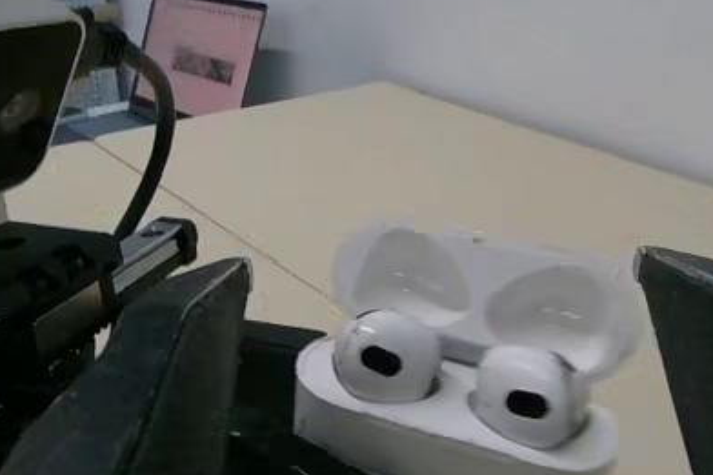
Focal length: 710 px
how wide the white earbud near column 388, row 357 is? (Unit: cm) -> Around 1.8 centimetres across.
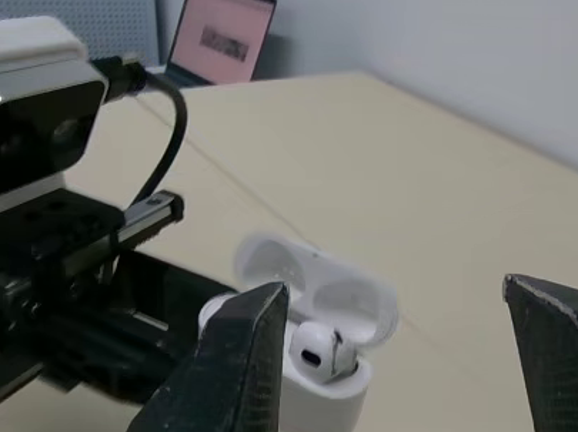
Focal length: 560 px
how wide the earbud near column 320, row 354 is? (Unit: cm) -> Around 1.7 centimetres across.
